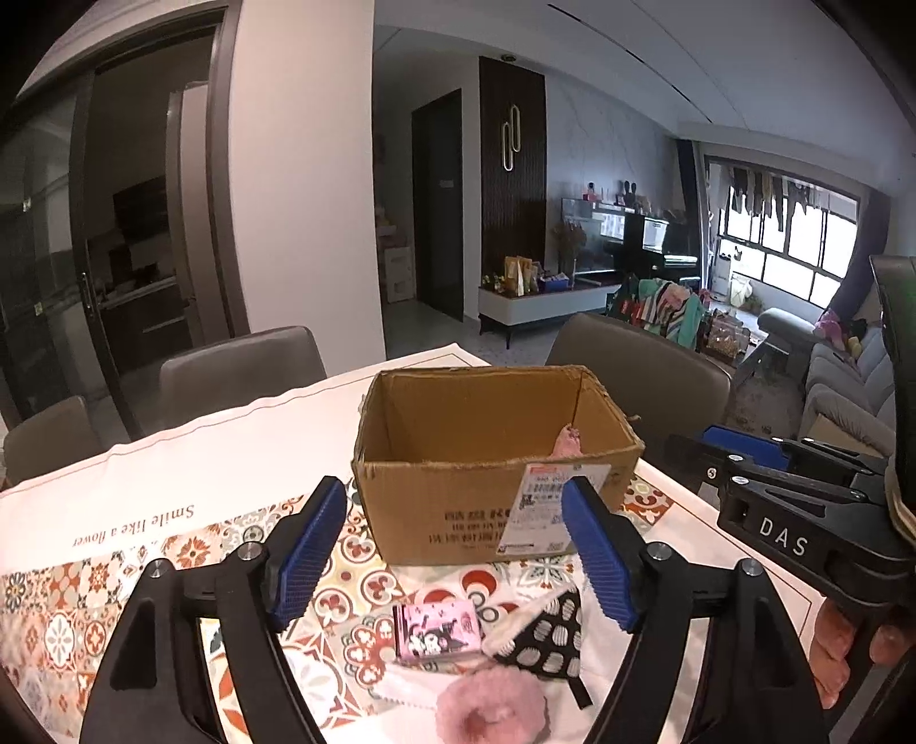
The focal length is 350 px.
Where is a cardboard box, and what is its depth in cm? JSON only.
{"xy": [446, 443], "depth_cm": 42.0}
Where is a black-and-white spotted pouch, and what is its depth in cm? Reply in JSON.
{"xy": [539, 639], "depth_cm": 21.4}
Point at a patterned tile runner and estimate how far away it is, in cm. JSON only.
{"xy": [351, 655], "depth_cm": 23.7}
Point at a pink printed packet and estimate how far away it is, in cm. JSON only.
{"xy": [437, 629], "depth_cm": 24.3}
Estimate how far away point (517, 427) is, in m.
0.411
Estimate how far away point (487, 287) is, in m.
2.628
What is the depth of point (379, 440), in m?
0.352
